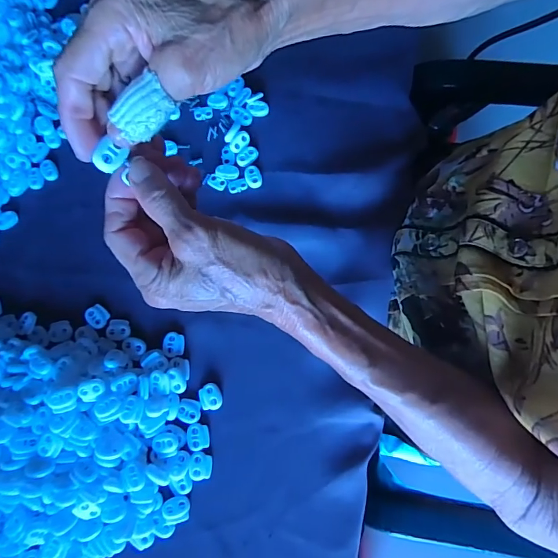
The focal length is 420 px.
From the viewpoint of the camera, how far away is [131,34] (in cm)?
18.8

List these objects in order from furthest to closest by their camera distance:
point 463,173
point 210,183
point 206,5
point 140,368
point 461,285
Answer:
point 210,183 → point 140,368 → point 463,173 → point 461,285 → point 206,5

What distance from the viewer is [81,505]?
328 millimetres

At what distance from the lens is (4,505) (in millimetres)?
332

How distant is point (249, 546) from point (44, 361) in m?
0.227

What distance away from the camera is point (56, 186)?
1.358 ft

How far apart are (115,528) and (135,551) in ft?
0.090

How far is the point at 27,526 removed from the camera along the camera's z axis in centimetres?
32.7

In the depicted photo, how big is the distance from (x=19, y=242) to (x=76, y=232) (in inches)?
2.23

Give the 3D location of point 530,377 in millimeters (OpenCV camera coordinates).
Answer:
(151, 59, 250)

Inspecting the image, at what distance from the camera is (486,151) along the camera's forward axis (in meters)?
0.322

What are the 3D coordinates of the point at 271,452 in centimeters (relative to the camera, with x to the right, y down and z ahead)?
(-0.7, 14.5, 34.8)

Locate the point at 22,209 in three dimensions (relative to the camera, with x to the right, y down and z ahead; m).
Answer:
(-0.254, -0.069, 0.412)

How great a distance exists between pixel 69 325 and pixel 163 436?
0.135 metres

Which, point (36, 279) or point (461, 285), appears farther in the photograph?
point (36, 279)

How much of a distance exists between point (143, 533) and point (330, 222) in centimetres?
30.2

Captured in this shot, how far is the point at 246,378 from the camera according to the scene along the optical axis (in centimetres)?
36.3

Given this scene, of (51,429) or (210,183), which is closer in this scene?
(51,429)

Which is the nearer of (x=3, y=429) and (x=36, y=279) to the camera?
(x=3, y=429)

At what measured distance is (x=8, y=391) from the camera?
0.349 meters

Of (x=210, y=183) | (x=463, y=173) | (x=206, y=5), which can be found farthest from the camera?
(x=210, y=183)

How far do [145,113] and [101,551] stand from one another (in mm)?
330

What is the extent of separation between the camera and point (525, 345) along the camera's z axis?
10.56 inches
